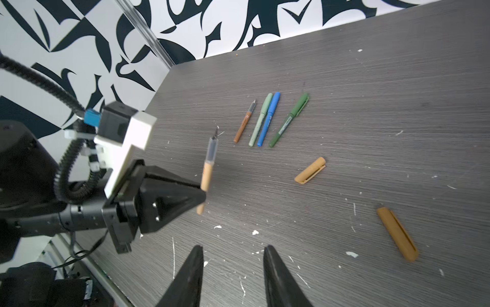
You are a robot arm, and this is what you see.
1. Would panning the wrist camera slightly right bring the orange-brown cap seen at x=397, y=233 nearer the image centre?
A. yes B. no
A
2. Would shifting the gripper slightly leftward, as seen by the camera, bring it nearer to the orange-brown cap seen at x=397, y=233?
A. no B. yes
A
